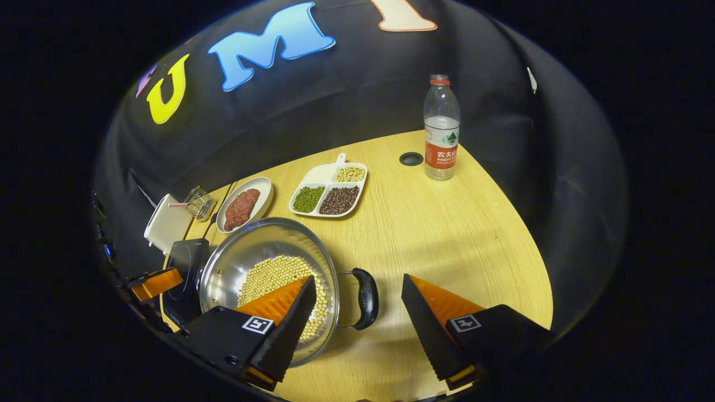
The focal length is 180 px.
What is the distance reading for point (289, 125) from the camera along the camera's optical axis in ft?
1.507

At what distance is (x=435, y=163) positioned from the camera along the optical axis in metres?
0.294

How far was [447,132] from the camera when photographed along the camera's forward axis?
23.8cm

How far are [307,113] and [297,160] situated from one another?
0.590 feet

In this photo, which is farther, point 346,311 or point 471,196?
point 471,196

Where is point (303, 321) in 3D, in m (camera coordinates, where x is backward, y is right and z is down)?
(-0.093, -0.037, 0.089)

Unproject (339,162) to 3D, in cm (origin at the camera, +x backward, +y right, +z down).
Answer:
(-42.3, -4.7, -11.8)

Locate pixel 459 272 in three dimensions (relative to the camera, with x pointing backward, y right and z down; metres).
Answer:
(-0.198, 0.135, 0.102)

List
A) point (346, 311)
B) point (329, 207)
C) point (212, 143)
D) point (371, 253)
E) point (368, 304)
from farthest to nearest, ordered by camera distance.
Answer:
point (212, 143) > point (329, 207) > point (371, 253) > point (346, 311) > point (368, 304)

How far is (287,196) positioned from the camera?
1.375 feet

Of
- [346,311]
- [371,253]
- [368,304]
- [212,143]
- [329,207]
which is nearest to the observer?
[368,304]

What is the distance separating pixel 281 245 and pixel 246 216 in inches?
7.32

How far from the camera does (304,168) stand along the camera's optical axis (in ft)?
1.623

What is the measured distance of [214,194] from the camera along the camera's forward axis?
59.6 cm

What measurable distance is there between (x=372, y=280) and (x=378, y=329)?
8.9cm

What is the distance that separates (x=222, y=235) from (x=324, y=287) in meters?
0.368

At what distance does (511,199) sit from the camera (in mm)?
486

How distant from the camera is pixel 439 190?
1.004ft

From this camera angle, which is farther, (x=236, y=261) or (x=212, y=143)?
(x=212, y=143)

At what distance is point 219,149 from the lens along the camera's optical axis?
1.556 feet

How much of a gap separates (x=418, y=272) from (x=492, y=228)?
142 mm

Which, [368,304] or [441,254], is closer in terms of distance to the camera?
[368,304]

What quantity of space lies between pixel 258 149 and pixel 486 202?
64.9 centimetres
